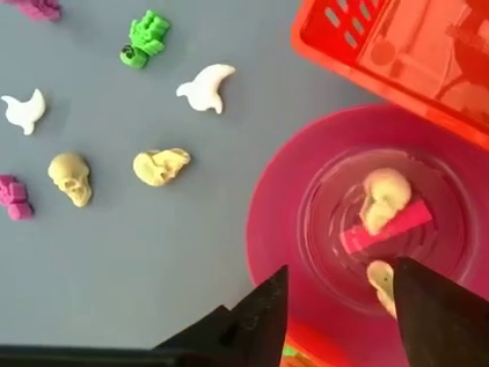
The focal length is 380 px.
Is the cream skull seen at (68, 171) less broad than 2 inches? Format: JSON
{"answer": true}
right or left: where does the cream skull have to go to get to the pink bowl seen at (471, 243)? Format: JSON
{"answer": "right"}
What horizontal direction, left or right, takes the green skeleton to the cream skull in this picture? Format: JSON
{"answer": "left"}
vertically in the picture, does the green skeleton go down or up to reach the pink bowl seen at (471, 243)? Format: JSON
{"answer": "down"}
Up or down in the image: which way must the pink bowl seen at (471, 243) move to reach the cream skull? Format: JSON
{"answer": "up"}
